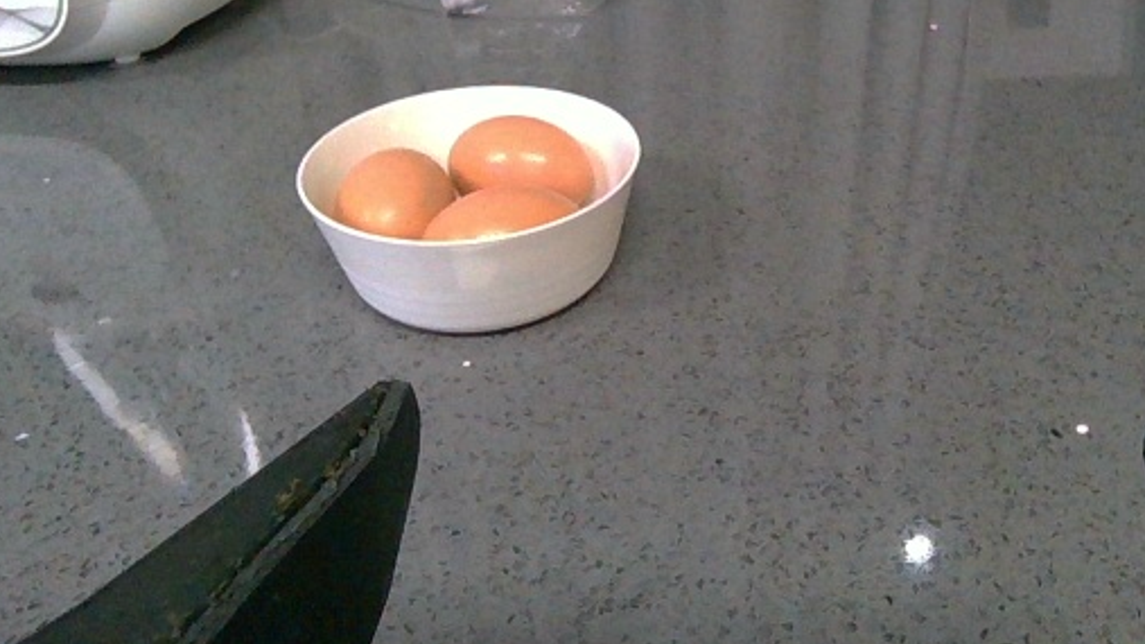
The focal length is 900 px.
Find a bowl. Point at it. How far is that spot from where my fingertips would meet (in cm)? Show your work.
Where the fingertips would meet: at (765, 412), depth ≈ 10.0 cm
Bowl: at (459, 288), depth ≈ 28.8 cm
Forward = object depth − fingertip depth = 28.8 − 10.0 = 18.8 cm
Right of the fingertips ≈ -8.3 cm
Down from the fingertips ≈ 0.3 cm
Total distance = √(forward² + right² + down²) = √(18.8² + (-8.3)² + 0.3²) = 20.6 cm
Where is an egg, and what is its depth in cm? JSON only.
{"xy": [394, 188], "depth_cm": 31.4}
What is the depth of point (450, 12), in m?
0.607
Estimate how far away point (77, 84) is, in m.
0.501
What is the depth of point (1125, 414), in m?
0.280
